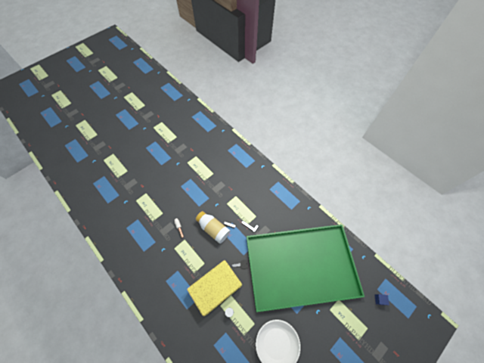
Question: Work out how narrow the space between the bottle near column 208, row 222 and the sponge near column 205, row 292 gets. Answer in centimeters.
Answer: 4.9 centimetres

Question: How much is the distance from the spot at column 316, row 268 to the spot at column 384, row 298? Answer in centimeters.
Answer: 16.7 centimetres

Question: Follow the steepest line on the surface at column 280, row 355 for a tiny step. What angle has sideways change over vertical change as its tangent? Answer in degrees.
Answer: 89 deg

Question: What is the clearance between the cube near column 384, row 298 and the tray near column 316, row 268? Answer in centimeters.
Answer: 3.3 centimetres

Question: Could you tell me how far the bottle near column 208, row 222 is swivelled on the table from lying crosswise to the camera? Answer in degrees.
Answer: 39 deg

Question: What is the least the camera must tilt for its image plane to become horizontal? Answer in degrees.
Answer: 26 deg

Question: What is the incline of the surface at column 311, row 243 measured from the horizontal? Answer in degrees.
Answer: 0 deg

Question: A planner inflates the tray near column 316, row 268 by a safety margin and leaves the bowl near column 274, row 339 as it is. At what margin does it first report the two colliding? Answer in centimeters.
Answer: 2.2 centimetres

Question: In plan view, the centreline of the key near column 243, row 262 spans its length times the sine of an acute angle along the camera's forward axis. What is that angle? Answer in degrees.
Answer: 6 deg

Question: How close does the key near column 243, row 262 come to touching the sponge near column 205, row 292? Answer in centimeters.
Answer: 0.9 centimetres

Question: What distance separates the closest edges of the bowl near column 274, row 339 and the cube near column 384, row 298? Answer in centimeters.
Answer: 21.2 centimetres

